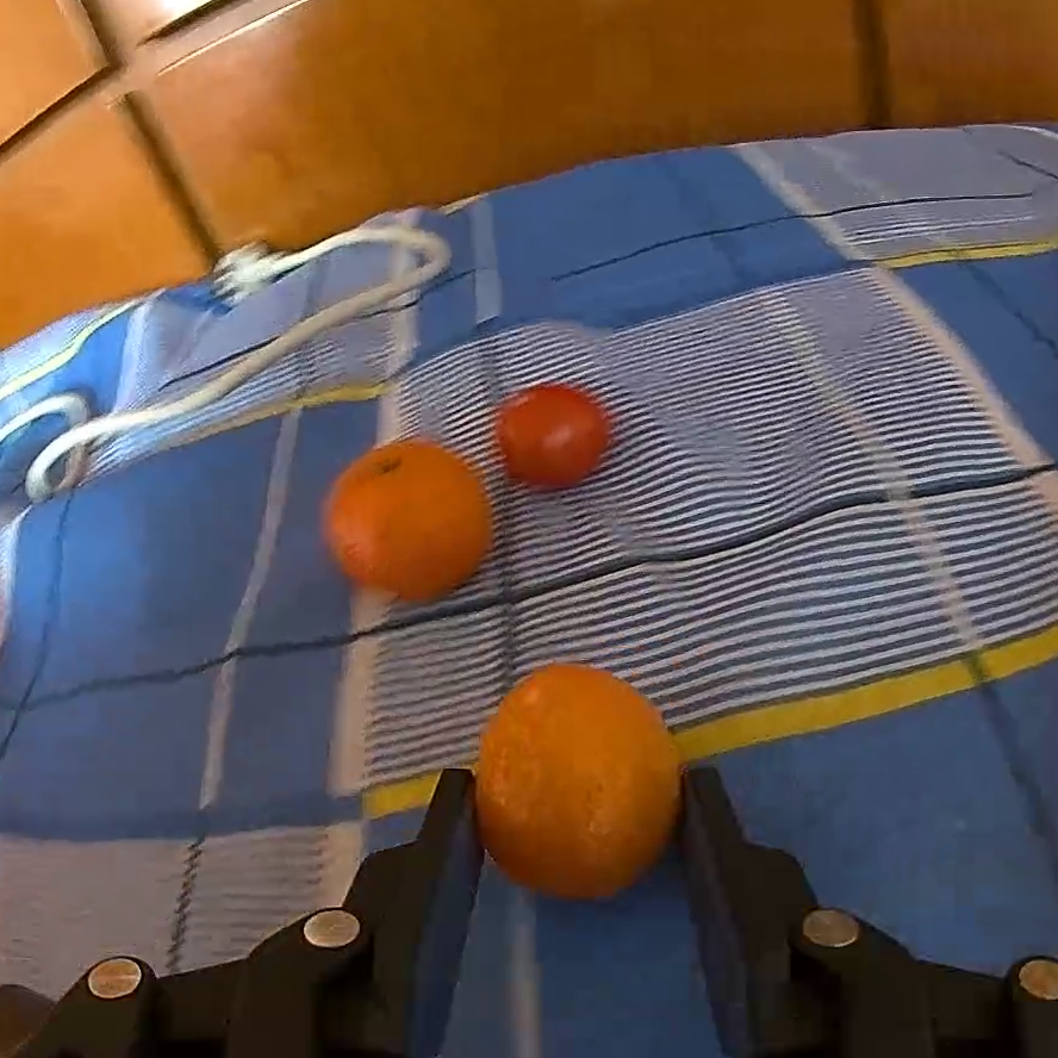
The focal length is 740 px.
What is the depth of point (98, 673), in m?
0.19
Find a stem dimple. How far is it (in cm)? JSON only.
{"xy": [393, 461], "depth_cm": 16.4}
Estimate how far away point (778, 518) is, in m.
0.17
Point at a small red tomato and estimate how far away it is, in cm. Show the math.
Location: (553, 436)
Edge pixels: (493, 437), (612, 437)
Size in pixels = 612 − 493 = 119 px
Physical size ≈ 3.0 cm
Distance from the camera = focal length × physical size ÷ size in pixels = 740 × 3.0 ÷ 119 = 18.7 cm
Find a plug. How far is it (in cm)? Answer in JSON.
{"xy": [244, 271], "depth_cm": 34.1}
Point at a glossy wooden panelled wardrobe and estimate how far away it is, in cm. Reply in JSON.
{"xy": [475, 37], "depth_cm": 28.8}
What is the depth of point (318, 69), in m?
0.29
